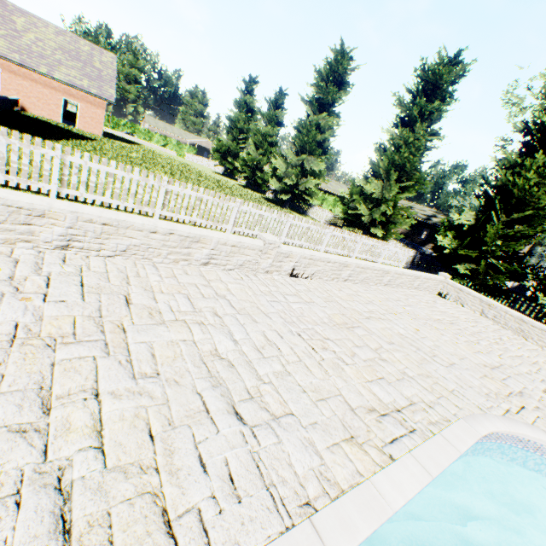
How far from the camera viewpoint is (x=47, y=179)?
6.64 m

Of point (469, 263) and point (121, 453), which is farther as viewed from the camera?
point (469, 263)

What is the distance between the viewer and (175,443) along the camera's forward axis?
2.37 m

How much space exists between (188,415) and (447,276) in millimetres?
14188

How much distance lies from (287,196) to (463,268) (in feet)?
48.9

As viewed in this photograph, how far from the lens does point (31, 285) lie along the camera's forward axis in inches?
140

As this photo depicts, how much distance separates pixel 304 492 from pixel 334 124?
26509 millimetres

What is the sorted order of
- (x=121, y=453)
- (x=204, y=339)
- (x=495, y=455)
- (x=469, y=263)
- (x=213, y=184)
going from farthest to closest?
(x=213, y=184) → (x=469, y=263) → (x=495, y=455) → (x=204, y=339) → (x=121, y=453)

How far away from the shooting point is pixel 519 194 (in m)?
12.8

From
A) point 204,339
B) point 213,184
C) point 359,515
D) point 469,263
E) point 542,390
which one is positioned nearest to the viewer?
point 359,515

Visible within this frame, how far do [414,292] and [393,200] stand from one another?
739cm

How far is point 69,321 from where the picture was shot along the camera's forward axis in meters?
3.23

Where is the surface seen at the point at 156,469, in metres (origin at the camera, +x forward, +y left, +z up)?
(2.14, 0.91, -1.54)

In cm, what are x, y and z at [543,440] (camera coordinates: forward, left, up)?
(454, -450, -278)

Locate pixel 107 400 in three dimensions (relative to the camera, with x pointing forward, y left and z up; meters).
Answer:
(2.50, 1.52, -1.17)

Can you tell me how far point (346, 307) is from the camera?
23.1ft

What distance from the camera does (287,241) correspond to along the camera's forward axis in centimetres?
1152

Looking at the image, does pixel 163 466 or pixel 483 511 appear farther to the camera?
pixel 483 511

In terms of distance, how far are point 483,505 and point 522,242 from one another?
500 inches

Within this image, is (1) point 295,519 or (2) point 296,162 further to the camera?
(2) point 296,162

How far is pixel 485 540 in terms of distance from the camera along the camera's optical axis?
5.32m

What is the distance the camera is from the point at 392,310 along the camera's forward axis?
8203mm

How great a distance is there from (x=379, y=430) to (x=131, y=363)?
3053 millimetres
